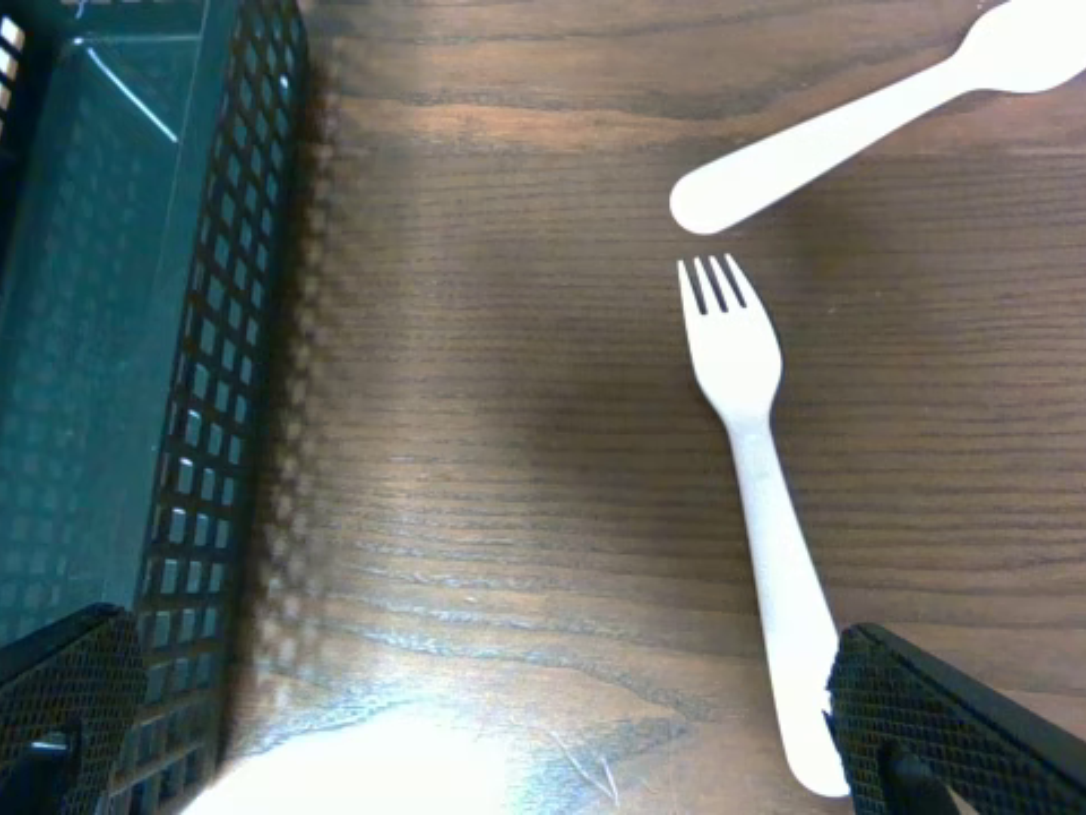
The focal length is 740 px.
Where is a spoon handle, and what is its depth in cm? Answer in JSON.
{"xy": [740, 182], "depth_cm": 24.0}
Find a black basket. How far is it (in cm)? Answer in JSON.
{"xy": [30, 155], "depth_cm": 26.6}
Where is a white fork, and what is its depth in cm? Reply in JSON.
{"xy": [729, 329], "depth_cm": 22.2}
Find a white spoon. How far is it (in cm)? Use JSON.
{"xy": [1037, 41], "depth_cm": 23.7}
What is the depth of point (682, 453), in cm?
22.3
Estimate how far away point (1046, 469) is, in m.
0.211
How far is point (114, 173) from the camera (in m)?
0.265
